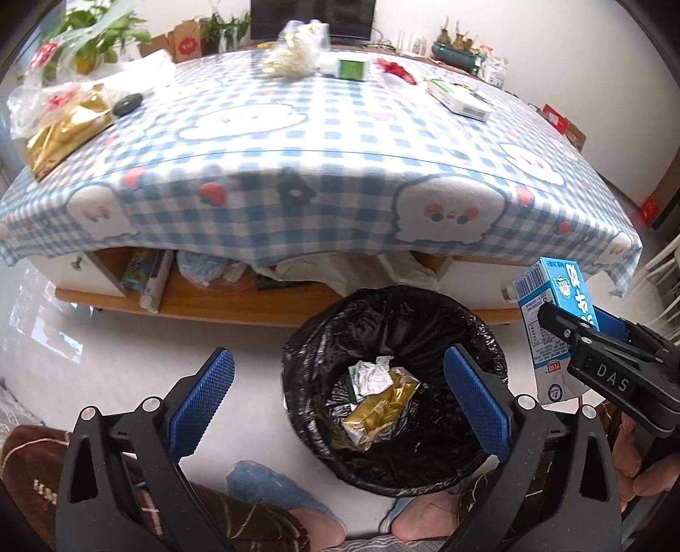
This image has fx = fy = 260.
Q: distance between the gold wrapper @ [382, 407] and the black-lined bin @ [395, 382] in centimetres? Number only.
5.4
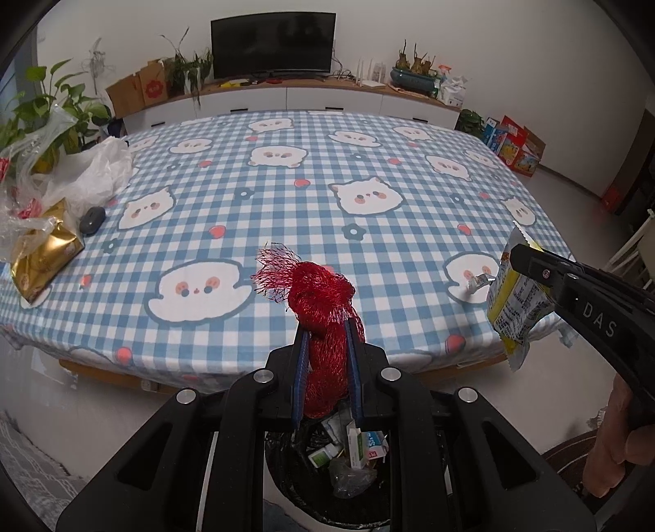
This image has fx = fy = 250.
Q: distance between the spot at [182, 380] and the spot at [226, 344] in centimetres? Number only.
6.8
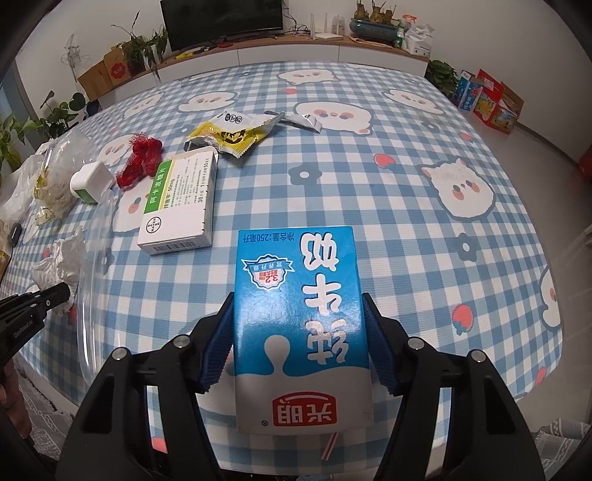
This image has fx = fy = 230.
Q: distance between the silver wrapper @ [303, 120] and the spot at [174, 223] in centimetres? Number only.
17.5
